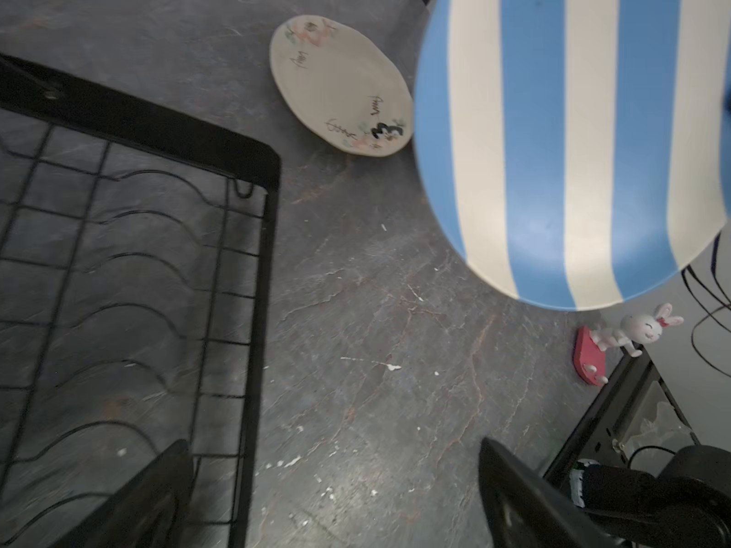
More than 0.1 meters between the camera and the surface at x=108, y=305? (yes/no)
Yes
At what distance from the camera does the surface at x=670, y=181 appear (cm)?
19.8
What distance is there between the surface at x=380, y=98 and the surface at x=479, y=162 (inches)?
11.8
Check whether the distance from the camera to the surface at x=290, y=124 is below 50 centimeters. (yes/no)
Yes
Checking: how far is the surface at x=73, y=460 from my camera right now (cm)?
17.3
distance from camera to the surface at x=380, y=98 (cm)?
42.6
